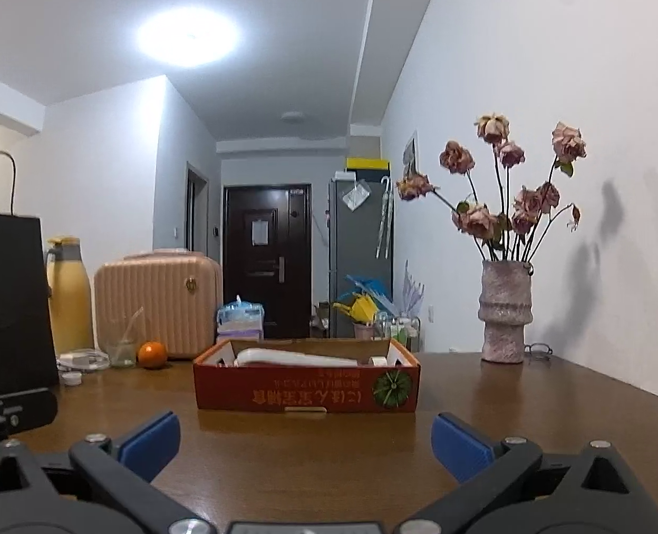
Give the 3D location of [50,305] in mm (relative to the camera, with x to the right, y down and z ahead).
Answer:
(-686, 72, 791)

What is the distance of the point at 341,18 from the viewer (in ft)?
7.760

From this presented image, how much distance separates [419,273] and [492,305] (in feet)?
5.628

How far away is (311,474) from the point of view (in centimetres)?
34.7

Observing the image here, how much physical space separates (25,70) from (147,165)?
4.920ft

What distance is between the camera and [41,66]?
2.261 m

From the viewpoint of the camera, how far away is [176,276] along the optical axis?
0.829m

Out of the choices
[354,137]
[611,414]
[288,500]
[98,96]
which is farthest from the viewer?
[354,137]

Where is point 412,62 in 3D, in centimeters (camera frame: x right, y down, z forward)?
(59.5, -146.0, 246.3)

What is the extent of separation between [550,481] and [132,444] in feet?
0.358

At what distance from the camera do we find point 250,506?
283 millimetres

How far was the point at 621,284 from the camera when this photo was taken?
66.9 centimetres

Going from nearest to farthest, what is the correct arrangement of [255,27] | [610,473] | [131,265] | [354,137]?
1. [610,473]
2. [131,265]
3. [255,27]
4. [354,137]

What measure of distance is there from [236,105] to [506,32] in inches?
129.40

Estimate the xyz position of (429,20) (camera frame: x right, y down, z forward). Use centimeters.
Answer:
(61.4, -150.8, 196.6)

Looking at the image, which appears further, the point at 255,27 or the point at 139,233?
the point at 139,233

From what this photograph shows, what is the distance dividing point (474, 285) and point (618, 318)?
915mm

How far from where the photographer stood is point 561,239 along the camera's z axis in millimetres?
922

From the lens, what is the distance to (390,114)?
11.338 feet

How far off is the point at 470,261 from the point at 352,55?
2.178m

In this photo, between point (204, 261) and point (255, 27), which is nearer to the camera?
point (204, 261)

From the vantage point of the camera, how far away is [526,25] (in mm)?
952
